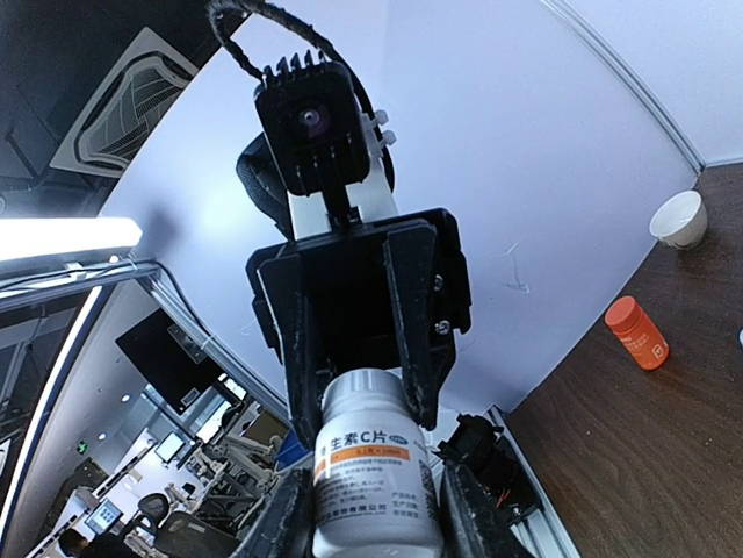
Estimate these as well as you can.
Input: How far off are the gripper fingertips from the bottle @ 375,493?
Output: 13 millimetres
